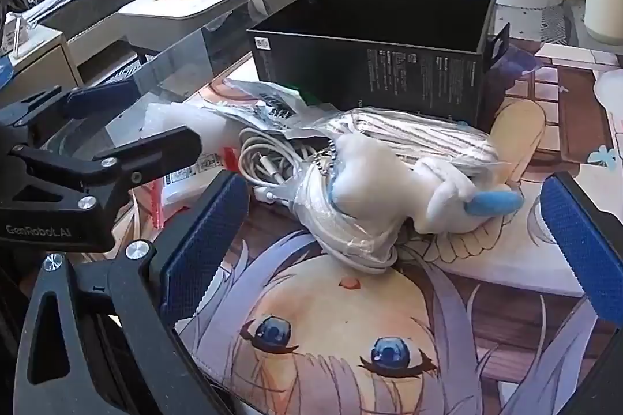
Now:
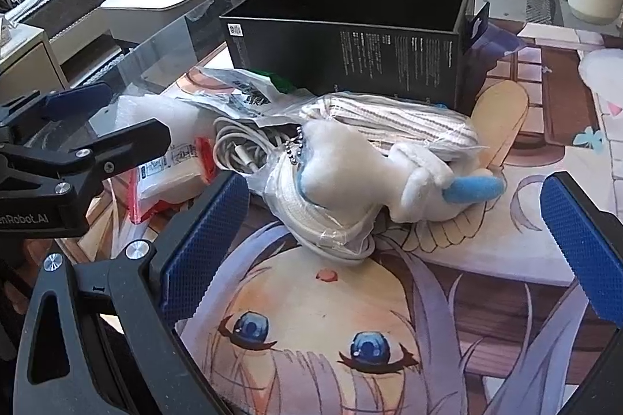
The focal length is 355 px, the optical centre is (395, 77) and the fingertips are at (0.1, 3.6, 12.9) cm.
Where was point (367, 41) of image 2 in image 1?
[393, 59]
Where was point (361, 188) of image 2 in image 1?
[390, 200]
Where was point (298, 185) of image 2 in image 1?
[329, 196]
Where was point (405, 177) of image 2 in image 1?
[431, 190]
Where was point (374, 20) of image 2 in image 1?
[399, 39]
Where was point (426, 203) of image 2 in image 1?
[448, 215]
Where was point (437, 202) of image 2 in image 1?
[459, 214]
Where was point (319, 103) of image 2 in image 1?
[346, 117]
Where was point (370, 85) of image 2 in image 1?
[394, 101]
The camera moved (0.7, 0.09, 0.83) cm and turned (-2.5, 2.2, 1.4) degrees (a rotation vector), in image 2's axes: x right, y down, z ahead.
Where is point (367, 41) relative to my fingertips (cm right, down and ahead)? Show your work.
In image 1: (393, 59)
Lens distortion: small
Without the rotation = (393, 59) rotated by (2.5, -2.2, -1.4) degrees = (379, 44)
Disparity in x = 379 - 367 = 12 px
Pixels from centre = 379 - 395 = -16 px
Depth = (focal length × move right - pixels from centre × move ahead) / disparity = (355 × 0.7 - (-16) × 0.83) / 12 = (248.5 - (-13.28)) / 12 = 261.78 / 12 = 21.8 cm
Right of the camera = (x - centre x) × depth / focal length = (367 - 395) × 21.8 / 355 = -1.7 cm
Down from the camera = (y - centre y) × depth / focal length = (41 - 77) × 21.8 / 355 = -2.2 cm
Offset = (right, down, depth) - fingertips = (-1.7, -2.2, 21.8) - (0.1, 3.6, 12.9) = (-1.8, -5.8, 8.9) cm
Would the fingertips close on that exact spot? no
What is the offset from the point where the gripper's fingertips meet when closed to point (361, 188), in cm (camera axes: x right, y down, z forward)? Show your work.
In image 1: (390, 200)
Lens distortion: too large to triangulate
Depth by eye ≈ 14.0 cm
Right of the camera ≈ -1.4 cm
Down from the camera ≈ 4.6 cm
Offset = (right, down, depth) - fingertips = (-1.4, 4.6, 14.0) - (0.1, 3.6, 12.9) = (-1.5, 1.0, 1.1) cm
Would the fingertips close on that exact spot? maybe
